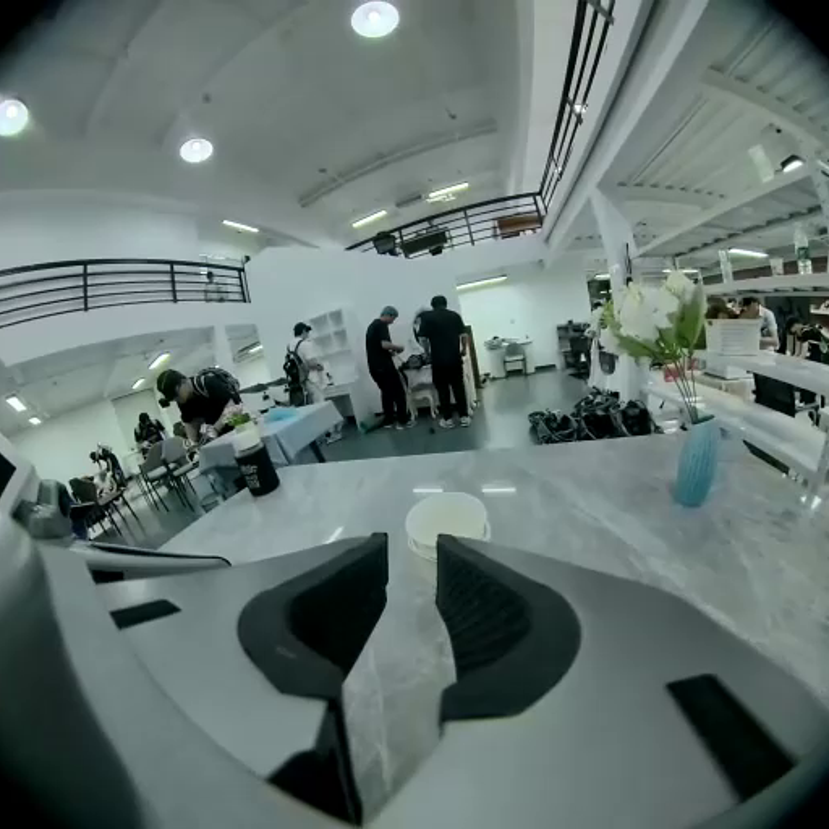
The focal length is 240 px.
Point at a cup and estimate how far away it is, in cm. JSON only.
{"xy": [447, 523], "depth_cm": 20.9}
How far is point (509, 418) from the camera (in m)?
2.86
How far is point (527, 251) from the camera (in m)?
3.90
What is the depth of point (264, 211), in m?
4.09
